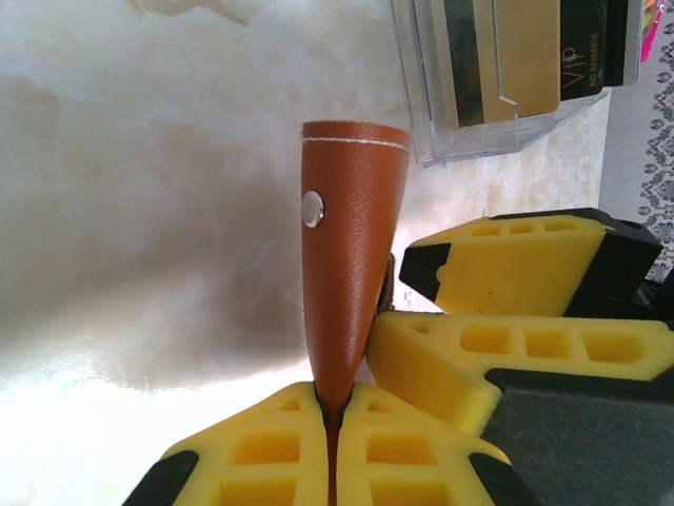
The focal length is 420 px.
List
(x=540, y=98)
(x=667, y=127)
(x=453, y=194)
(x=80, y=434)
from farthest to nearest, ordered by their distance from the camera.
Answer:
(x=667, y=127)
(x=453, y=194)
(x=540, y=98)
(x=80, y=434)

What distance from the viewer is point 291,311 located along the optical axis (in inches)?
6.61

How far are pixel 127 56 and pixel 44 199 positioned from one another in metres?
0.044

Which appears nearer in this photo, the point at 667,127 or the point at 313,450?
the point at 313,450

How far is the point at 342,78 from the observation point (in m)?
0.171

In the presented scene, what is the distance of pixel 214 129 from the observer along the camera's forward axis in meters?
0.132

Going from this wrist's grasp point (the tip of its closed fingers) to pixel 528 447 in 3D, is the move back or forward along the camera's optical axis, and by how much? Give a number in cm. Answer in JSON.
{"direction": "back", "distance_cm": 1.8}

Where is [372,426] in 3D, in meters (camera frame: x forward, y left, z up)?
(0.071, -0.007, -0.029)

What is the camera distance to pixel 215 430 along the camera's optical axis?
7.0cm

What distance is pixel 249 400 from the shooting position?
6.23 inches

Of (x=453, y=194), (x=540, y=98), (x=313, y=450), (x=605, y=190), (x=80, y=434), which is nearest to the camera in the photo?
(x=313, y=450)

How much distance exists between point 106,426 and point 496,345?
0.110 m

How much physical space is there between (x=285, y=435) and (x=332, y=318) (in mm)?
22

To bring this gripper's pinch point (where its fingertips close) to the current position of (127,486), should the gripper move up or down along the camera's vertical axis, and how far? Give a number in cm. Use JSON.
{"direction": "down", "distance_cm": 3.7}

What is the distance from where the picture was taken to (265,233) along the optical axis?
0.503 ft

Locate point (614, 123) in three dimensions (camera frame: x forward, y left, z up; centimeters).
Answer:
(59.4, -41.2, 19.2)

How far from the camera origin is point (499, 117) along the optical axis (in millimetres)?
205

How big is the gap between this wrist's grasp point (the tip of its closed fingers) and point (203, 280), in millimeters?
66

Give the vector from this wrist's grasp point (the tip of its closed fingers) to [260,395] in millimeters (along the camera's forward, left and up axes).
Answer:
(68, 28, -20)

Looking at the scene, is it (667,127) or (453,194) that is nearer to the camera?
(453,194)

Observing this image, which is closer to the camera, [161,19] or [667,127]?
[161,19]

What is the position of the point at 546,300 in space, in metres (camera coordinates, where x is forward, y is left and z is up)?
(0.139, -0.073, -0.015)

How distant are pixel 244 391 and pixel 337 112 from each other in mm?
117

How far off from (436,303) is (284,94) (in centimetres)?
9.4

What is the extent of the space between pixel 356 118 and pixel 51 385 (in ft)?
0.479

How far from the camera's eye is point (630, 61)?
208mm

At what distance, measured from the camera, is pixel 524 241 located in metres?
0.134
